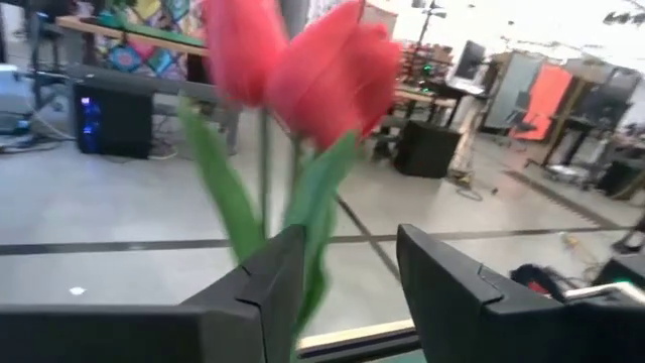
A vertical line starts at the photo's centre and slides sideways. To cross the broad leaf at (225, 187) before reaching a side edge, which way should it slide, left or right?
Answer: Left.
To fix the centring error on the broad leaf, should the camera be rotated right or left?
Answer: Left.
